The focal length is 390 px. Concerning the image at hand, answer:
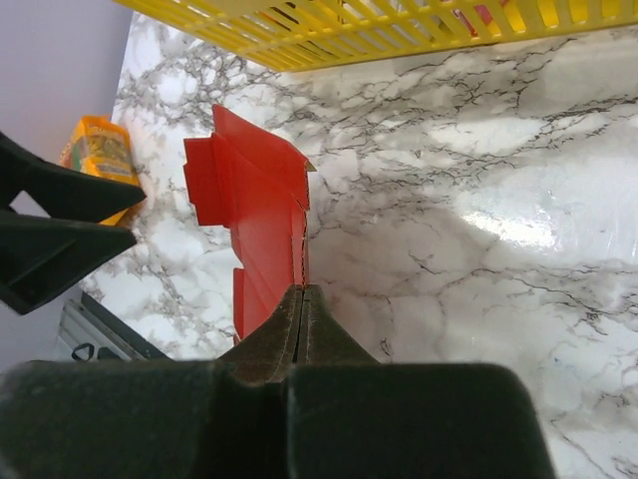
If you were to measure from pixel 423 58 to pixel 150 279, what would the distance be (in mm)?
440

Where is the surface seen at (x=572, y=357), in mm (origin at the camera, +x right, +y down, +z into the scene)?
(146, 67, 225)

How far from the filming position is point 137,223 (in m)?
0.582

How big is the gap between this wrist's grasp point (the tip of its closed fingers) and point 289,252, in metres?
0.039

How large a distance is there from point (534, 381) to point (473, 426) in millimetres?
247

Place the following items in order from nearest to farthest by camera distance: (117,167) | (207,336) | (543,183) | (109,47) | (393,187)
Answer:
(543,183) → (393,187) → (207,336) → (117,167) → (109,47)

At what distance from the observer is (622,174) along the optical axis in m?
0.220

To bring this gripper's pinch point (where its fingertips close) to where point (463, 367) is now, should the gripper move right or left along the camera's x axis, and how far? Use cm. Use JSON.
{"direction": "right", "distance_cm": 1.8}

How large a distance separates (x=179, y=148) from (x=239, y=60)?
5.69 inches

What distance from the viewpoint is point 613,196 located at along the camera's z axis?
0.726ft

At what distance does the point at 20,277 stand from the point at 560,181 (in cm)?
35.1

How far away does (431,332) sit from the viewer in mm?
280

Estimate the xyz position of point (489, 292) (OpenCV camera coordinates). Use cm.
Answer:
(11.1, 3.4, 25.8)

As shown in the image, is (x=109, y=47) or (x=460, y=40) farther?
(x=109, y=47)

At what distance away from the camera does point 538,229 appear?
0.799ft

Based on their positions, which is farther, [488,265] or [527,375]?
[488,265]

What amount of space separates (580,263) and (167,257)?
0.456 meters

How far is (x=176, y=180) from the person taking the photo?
0.521m

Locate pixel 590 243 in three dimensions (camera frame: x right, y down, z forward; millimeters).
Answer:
(157, 1, 225)

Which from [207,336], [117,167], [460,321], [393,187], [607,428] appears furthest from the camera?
[117,167]

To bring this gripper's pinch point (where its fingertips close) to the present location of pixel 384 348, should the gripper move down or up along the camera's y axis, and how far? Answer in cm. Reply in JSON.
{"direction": "down", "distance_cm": 6.3}

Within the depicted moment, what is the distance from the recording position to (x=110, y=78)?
0.694 meters

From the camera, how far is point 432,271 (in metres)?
0.284

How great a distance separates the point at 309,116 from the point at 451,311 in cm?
22.6

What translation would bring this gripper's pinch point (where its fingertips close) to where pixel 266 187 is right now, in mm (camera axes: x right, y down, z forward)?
(-22, -48, 54)

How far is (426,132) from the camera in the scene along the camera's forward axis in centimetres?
30.0

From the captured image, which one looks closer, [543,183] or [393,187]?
[543,183]
